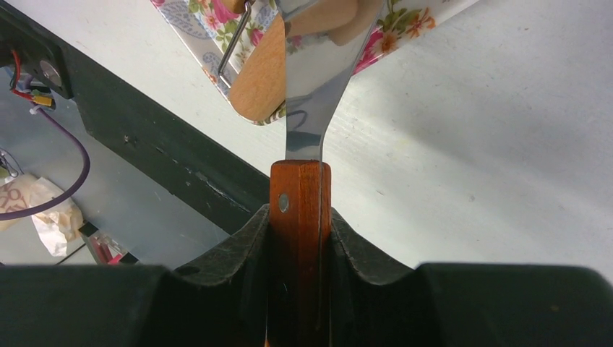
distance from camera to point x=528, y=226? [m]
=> 0.178 m
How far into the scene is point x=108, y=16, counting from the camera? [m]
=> 0.254 m
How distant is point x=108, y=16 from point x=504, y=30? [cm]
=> 28.3 cm
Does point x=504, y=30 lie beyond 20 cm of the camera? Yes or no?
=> no
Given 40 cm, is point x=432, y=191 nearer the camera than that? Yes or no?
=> yes
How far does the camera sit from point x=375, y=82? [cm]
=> 17.4 cm
